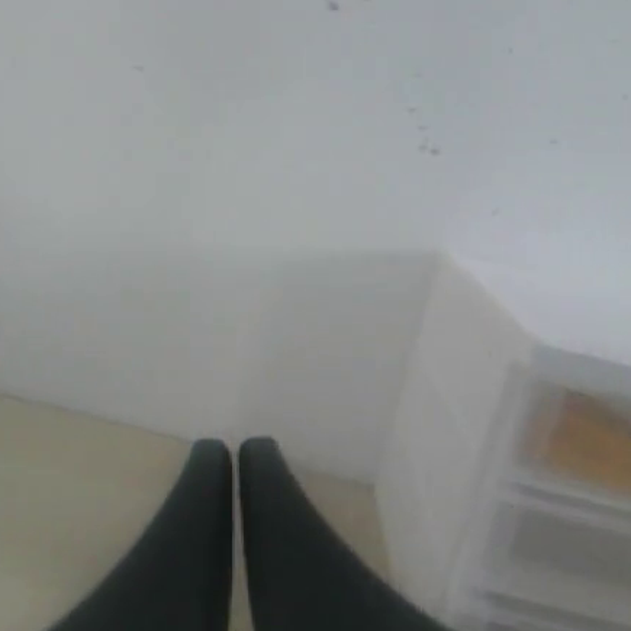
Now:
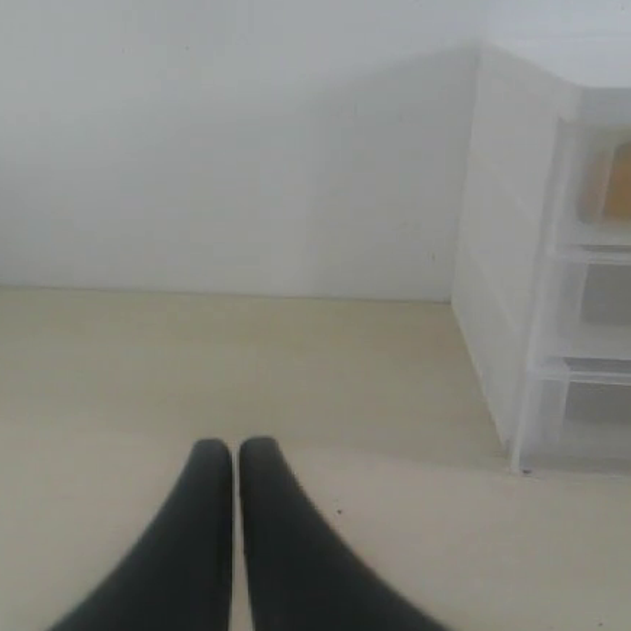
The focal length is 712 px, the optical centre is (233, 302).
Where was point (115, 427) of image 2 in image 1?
[6, 573]
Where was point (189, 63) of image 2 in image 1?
[169, 203]
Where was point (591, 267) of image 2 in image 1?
[525, 511]
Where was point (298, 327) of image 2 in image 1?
hidden
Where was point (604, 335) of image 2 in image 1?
[524, 577]
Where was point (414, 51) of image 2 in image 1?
[383, 245]
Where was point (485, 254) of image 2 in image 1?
[418, 457]
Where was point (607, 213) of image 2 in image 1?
[545, 459]
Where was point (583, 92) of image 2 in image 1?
[543, 346]
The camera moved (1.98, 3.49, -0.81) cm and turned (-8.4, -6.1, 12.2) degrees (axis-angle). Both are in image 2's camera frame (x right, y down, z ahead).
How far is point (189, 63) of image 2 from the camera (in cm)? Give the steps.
In image 1: (169, 203)
Lens distortion: small
Without the rotation = (169, 203) rotated by (8.4, 6.1, -12.2) degrees = (213, 103)
Disparity in y = 103 - 63 = 40 px
Pixels from centre = 103 - 302 = -199 px
Depth = (focal length * move down - pixels from centre * move ahead) / disparity = (712 * 3.49 - (-199) * (-0.81)) / 40 = (2484.88 - 161.19) / 40 = 2323.69 / 40 = 58.1 cm
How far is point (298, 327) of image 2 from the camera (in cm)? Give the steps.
In image 1: hidden, so can't triangulate
Depth by eye ≈ 60.4 cm
